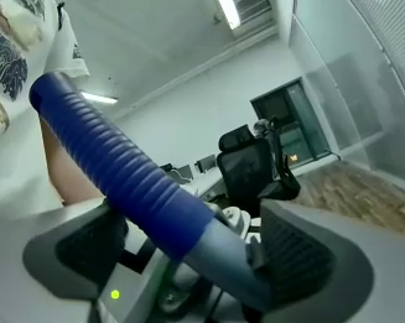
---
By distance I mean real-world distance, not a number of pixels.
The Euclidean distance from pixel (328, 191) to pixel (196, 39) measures 3.94 metres.
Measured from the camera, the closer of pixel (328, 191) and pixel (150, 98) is pixel (328, 191).
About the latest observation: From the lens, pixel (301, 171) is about 3.89 metres away.
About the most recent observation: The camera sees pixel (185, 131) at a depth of 4.58 metres.
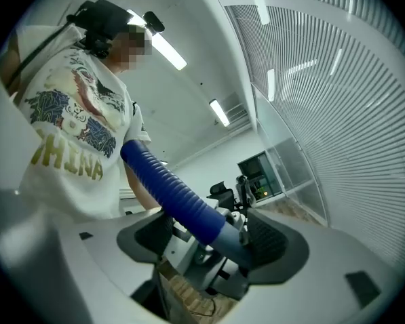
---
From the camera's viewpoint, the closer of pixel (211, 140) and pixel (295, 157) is pixel (295, 157).
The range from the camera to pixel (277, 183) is 3.51 metres.
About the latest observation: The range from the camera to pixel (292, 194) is 2.12 metres.
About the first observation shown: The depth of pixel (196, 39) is 3.63 metres.
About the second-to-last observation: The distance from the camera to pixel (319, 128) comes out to 3.87 metres.
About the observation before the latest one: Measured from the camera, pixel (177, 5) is 2.56 metres away.
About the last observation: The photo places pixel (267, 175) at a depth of 3.73 metres.
